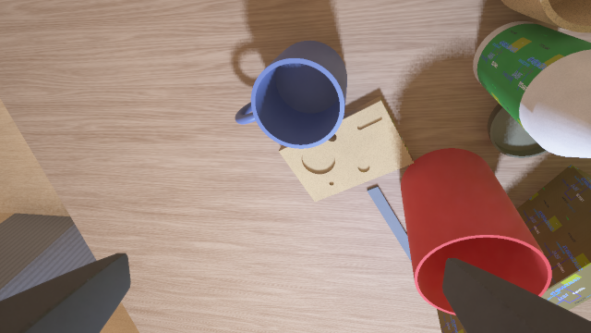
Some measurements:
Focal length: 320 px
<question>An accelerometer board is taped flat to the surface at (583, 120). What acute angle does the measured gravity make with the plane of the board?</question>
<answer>28°</answer>
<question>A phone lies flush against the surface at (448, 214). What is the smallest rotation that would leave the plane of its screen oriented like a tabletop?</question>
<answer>90°</answer>
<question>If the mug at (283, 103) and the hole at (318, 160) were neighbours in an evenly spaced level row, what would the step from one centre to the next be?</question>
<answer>10.1 cm</answer>
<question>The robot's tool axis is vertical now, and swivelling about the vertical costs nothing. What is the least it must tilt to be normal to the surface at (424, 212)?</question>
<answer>90°</answer>
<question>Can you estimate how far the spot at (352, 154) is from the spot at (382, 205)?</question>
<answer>9.8 cm</answer>
